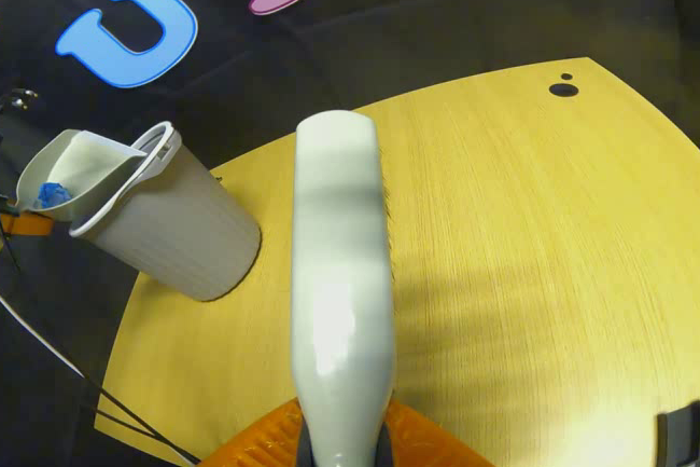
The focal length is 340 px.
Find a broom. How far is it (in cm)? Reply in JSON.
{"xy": [339, 301], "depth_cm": 10.4}
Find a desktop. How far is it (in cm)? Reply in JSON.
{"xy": [556, 279], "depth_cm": 29.1}
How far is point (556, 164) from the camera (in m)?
0.358
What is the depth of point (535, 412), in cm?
23.5
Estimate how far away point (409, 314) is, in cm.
35.3
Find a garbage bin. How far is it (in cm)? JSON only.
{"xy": [180, 225], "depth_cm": 42.3}
